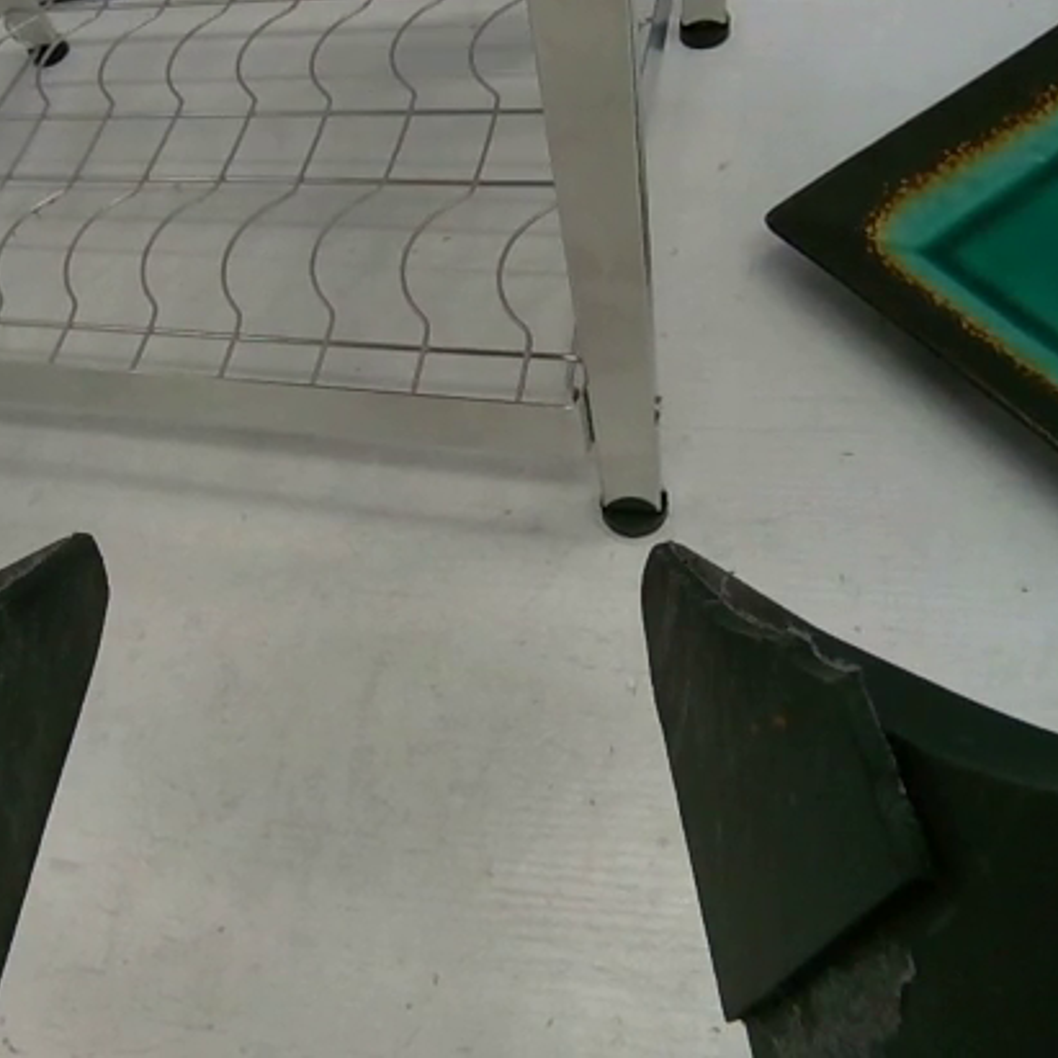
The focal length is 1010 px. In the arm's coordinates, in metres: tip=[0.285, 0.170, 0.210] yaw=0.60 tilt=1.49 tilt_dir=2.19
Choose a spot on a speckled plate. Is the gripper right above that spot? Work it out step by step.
Speckled plate: pixel (1043, 222)
Spot straight below the gripper: (553, 859)
Gap right in the image ≈ 0.200 m
Gap up in the image ≈ 0.210 m
Image right, in the arm's axes = (cos(yaw), sin(yaw)) = (cos(0.60), sin(0.60)) = (0.825, 0.565)
Image up, in the arm's axes = (-sin(yaw), cos(yaw)) = (-0.565, 0.825)
Move = gap right × image right + gap up × image up = 0.200 × (0.825, 0.565) + 0.210 × (-0.565, 0.825) = (0.046, 0.286) m
Goal = tip + move = (0.285, 0.170) + (0.046, 0.286) = (0.331, 0.456) m
Distance to move = √(0.046² + 0.286²) = 0.290 m
Lined up (within 0.02 m)? 0.290 ≥ 0.02, so no
